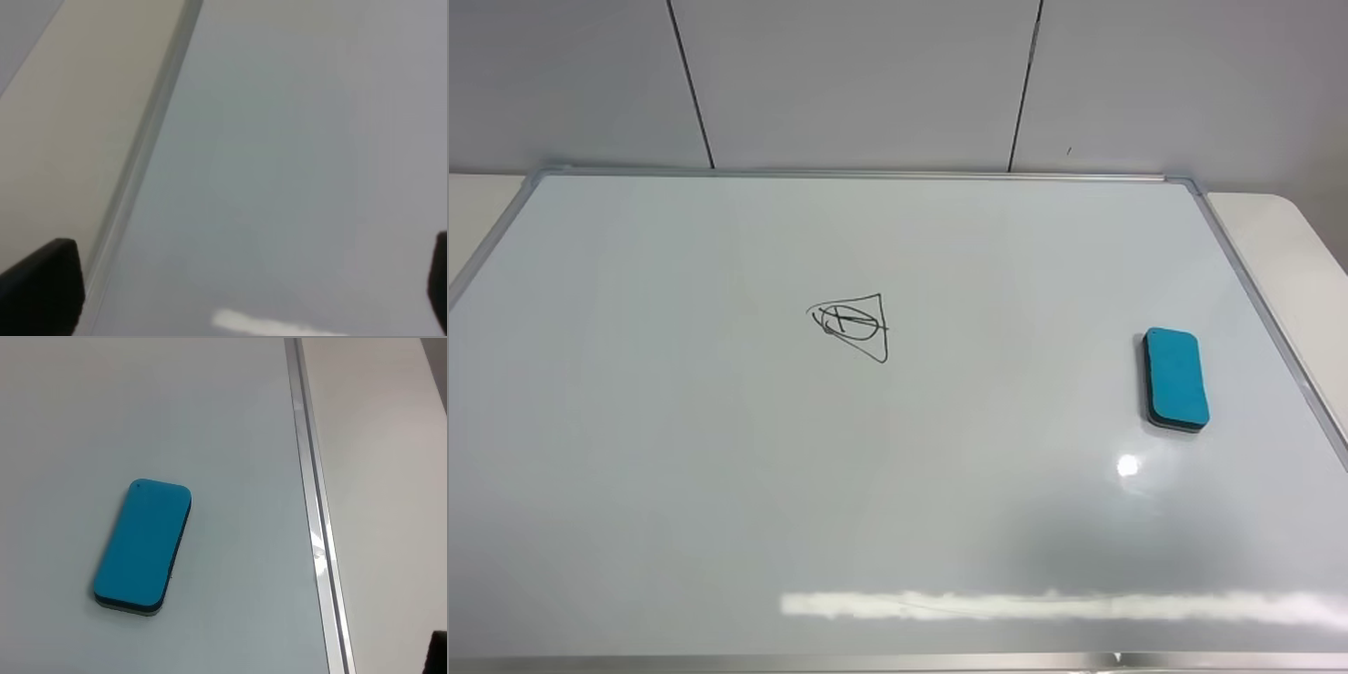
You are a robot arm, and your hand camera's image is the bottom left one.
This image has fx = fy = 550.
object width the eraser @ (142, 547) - 51 mm
